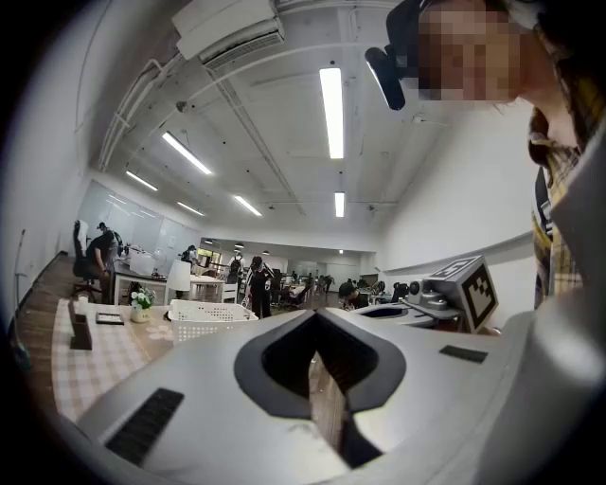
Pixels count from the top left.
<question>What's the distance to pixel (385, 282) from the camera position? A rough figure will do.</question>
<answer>Approx. 4.0 m</answer>
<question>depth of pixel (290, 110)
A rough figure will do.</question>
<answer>Approx. 1.7 m</answer>
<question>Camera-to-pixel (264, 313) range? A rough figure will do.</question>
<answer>Approx. 2.6 m</answer>
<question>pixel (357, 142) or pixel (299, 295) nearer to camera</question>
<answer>Pixel (357, 142)</answer>
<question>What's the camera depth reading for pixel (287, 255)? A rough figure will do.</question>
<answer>Approx. 5.3 m</answer>
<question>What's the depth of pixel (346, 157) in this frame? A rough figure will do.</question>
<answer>Approx. 2.5 m</answer>
